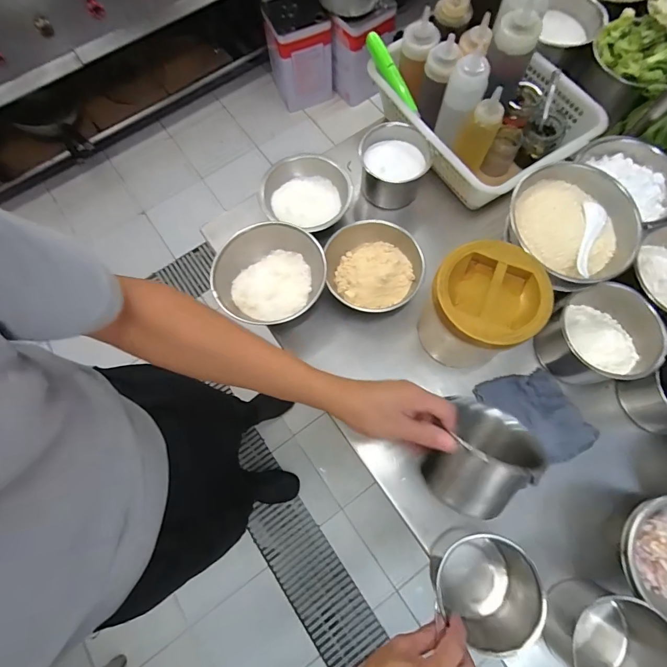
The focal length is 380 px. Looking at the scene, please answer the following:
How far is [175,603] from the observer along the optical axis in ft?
3.985

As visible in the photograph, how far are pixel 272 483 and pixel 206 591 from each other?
39.3 cm

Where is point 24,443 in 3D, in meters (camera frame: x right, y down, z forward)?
(-0.207, 0.073, 0.252)

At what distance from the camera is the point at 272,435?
4.441 ft

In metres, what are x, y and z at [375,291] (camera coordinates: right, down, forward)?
(0.066, -0.066, 0.592)

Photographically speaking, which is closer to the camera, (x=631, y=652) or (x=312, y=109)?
(x=631, y=652)

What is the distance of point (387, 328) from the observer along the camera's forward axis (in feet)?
2.089

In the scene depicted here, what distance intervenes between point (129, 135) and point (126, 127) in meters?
0.035

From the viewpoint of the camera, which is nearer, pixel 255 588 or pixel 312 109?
pixel 255 588

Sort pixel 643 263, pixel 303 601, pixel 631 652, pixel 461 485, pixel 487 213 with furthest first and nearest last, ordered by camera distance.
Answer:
pixel 303 601 > pixel 487 213 > pixel 643 263 > pixel 631 652 > pixel 461 485

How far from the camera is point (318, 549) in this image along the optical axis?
4.118 ft

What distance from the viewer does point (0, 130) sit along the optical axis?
4.508ft

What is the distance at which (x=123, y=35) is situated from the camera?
4.099ft

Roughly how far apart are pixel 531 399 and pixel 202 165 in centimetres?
176.8

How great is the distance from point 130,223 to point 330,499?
138.7 cm

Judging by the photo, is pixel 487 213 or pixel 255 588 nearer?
pixel 487 213

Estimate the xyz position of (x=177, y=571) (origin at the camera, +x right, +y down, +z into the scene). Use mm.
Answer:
(-236, 361, 570)

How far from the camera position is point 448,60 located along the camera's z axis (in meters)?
0.576

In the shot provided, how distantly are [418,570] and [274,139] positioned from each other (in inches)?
71.97

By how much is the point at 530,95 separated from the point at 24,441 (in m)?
0.847

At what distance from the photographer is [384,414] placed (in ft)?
1.293

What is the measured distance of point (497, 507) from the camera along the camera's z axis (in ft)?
1.306

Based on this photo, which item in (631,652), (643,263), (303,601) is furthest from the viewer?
(303,601)
